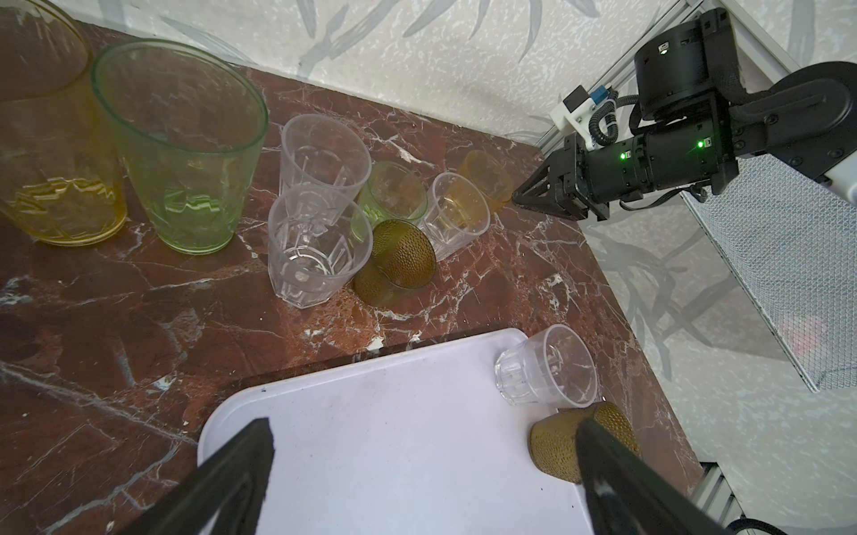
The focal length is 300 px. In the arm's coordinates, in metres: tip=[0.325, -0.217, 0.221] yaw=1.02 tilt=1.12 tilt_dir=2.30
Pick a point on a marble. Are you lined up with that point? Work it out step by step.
Marble: pixel (138, 331)
Spot straight below the gripper: (295, 461)
Offset right in the picture ≈ -0.131 m
Offset up in the picture ≈ 0.080 m
Picture right, in the arm's axes = (cos(yaw), sin(yaw)) = (cos(1.02), sin(1.02)) = (0.523, 0.852)
Picture up, in the arm's axes = (-sin(yaw), cos(yaw)) = (-0.852, 0.523)
Move = offset right * picture right + offset up * picture up = -0.131 * (0.523, 0.852) + 0.080 * (-0.852, 0.523) = (-0.137, -0.070) m
Target = tip + move = (0.325, -0.217) + (-0.137, -0.070) = (0.188, -0.287) m
Distance to move = sqrt((-0.137)^2 + (-0.070)^2) = 0.154 m
Lined up (within 0.02 m)? 0.154 >= 0.02, so no
